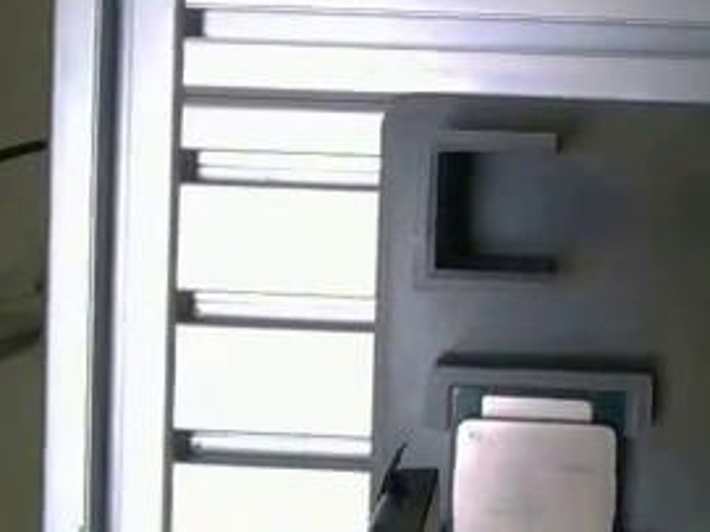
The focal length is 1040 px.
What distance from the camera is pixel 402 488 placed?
148 mm

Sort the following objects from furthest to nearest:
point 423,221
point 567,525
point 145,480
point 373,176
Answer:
point 145,480 > point 373,176 > point 567,525 > point 423,221

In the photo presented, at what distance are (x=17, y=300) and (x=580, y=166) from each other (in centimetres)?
103.6

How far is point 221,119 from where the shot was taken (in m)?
0.30

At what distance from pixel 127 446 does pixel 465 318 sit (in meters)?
0.10

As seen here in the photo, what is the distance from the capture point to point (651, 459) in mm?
278

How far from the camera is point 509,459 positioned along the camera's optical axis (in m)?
0.27

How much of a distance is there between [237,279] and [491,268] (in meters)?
0.08

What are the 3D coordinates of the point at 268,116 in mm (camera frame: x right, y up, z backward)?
(-23, 42, -293)

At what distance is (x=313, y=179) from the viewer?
0.964 feet

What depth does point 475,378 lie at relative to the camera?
0.27 metres

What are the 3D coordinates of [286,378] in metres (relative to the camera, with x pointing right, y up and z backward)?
(-0.018, -0.031, -0.300)

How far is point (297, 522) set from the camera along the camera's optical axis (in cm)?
30.4

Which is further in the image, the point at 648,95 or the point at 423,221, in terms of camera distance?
the point at 648,95

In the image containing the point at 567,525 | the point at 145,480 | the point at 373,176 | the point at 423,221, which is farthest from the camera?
the point at 145,480

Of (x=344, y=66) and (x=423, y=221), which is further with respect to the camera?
(x=344, y=66)

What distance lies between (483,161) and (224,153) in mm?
73

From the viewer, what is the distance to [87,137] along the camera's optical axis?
0.30m

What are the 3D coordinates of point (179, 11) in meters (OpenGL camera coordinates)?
(-0.048, 0.071, -0.295)

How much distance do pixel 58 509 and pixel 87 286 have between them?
0.06 metres

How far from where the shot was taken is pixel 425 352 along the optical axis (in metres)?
0.28

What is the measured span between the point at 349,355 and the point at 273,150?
61 millimetres

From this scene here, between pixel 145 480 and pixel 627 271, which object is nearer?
pixel 627 271
